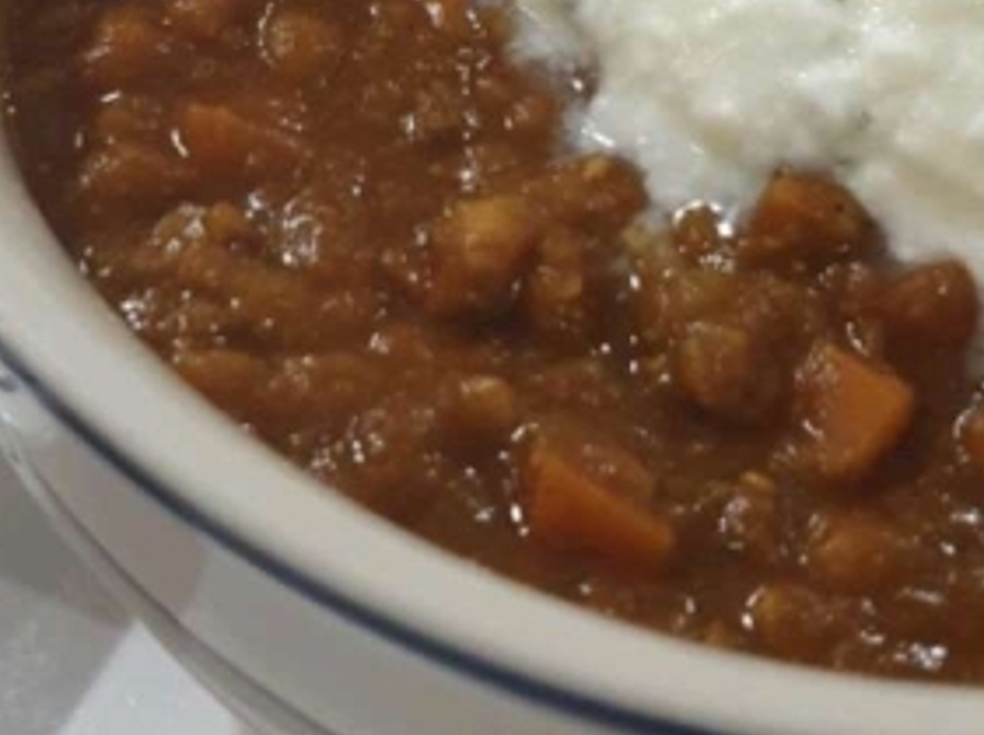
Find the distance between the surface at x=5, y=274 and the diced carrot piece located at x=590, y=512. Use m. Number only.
0.049
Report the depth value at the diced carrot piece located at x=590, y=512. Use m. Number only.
0.266
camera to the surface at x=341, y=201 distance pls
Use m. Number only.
0.286
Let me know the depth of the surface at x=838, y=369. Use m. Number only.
0.274
